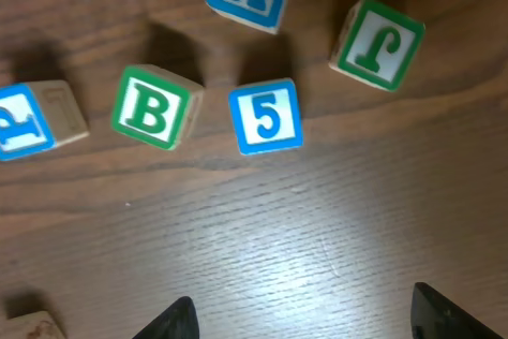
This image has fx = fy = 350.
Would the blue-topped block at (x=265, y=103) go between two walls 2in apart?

Yes.

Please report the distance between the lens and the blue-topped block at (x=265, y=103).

Somewhere near 155mm.

